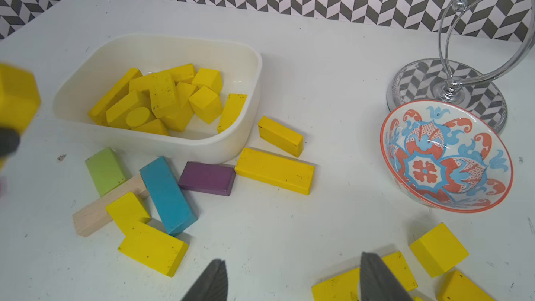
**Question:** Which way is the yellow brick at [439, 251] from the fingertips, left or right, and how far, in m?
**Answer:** right 0.141 m

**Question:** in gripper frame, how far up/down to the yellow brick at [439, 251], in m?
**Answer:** down 0.108 m

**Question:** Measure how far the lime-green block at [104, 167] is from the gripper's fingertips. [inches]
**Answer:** 11.8 in

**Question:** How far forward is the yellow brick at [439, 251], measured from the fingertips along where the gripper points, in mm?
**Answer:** 93 mm

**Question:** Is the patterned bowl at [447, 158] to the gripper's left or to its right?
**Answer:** right

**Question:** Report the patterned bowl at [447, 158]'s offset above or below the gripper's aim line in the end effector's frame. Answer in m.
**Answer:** down 0.076 m

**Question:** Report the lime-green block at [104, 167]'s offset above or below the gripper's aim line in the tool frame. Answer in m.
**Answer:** down 0.092 m

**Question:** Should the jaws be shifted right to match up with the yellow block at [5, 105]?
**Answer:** no

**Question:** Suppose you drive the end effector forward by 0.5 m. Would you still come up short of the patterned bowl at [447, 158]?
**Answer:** no

